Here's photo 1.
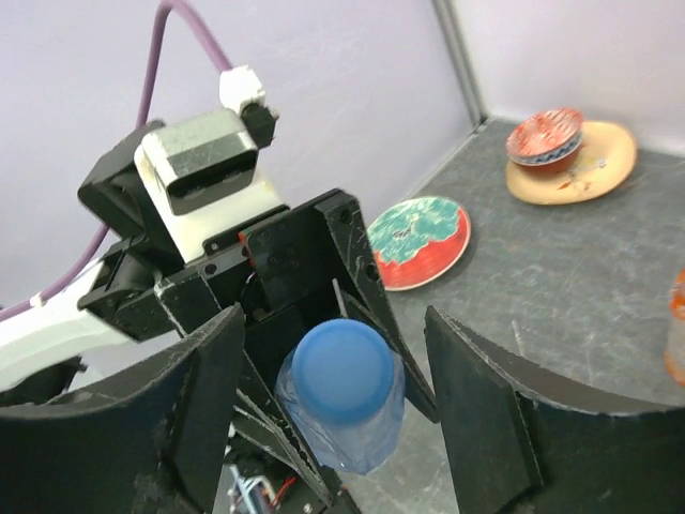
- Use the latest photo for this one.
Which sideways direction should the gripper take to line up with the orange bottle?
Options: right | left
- right
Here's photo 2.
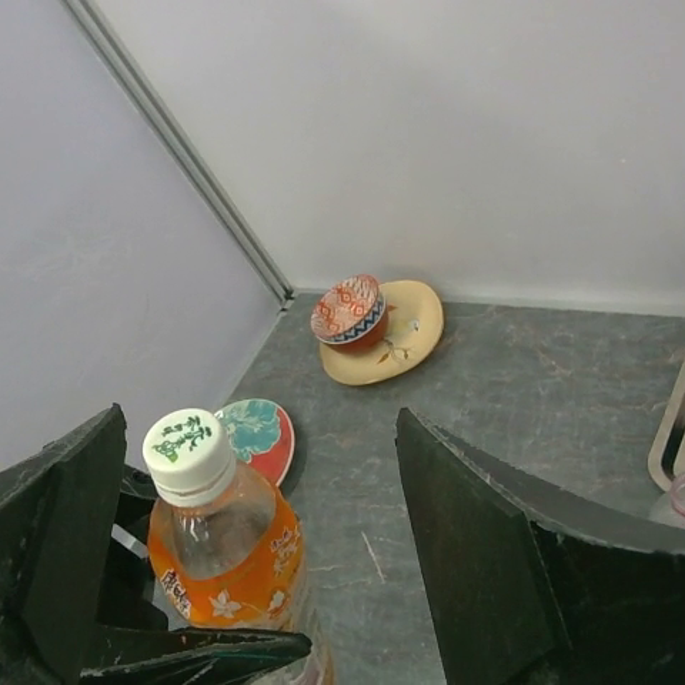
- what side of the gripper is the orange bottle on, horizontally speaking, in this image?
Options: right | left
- left
